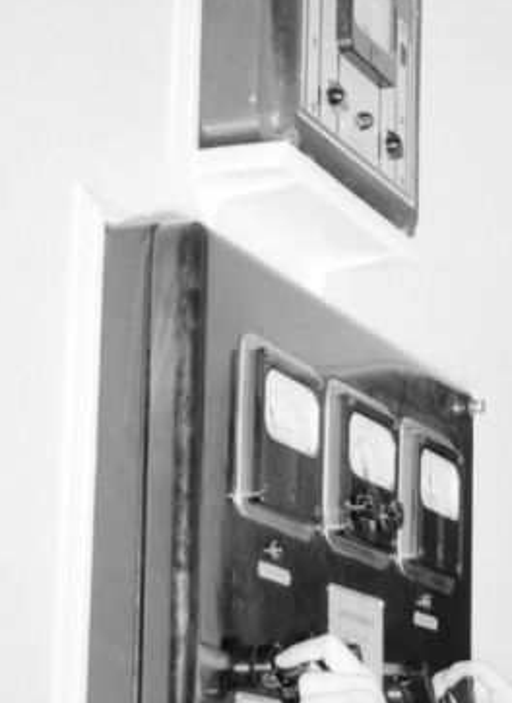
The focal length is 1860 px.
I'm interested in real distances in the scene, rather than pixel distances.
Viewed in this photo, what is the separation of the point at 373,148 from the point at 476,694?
2.28 ft

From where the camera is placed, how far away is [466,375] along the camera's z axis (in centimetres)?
276

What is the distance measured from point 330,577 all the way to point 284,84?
1.71 ft

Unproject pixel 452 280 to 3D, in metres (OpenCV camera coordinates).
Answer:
(0.29, -0.10, 2.74)

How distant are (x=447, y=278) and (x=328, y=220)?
2.05 feet

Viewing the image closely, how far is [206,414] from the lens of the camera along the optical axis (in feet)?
5.80

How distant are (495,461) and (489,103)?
0.56 m

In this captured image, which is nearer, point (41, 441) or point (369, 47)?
point (41, 441)

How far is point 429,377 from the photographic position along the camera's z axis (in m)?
2.30

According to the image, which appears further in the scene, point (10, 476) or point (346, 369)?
point (346, 369)

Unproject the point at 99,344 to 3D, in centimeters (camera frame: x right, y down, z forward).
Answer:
(-15, -1, 183)

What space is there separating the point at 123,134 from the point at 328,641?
554 mm

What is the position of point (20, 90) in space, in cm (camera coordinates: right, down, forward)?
(-22, -24, 178)

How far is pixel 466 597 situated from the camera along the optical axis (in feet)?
7.71

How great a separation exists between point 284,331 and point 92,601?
14.3 inches

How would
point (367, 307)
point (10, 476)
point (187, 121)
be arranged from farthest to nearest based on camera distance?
point (367, 307) > point (187, 121) > point (10, 476)

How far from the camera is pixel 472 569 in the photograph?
2586mm

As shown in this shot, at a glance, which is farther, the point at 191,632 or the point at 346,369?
the point at 346,369

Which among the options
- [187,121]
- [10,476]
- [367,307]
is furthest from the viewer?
[367,307]

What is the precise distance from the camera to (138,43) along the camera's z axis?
6.45 feet

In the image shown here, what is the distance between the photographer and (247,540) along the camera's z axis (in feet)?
5.94

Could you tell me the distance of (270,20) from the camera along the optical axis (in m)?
1.99

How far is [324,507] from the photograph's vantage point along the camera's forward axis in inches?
77.4
